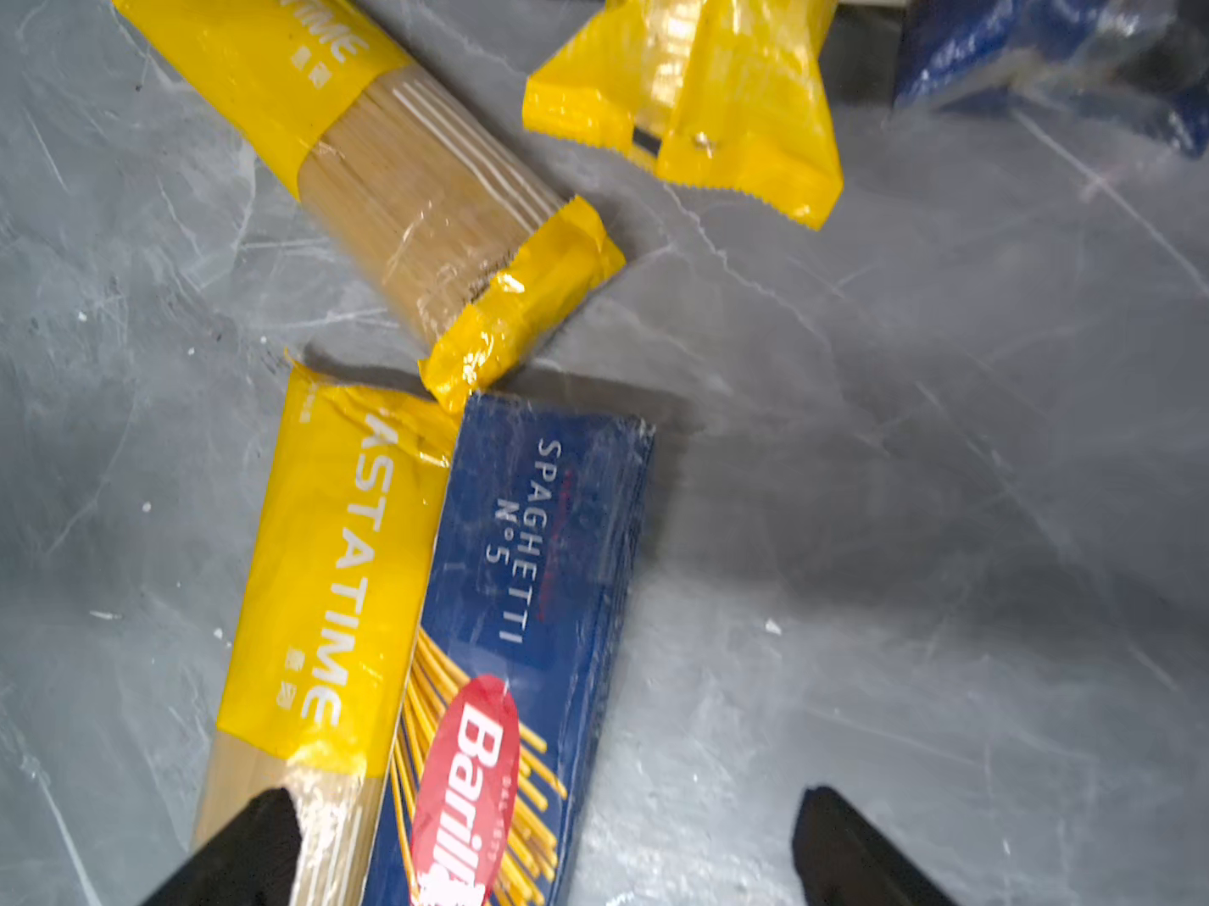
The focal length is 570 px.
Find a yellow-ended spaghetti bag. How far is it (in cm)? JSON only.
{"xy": [683, 82], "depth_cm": 14.7}
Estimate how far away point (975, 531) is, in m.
0.208
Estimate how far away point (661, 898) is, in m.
0.214
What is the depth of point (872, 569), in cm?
21.3
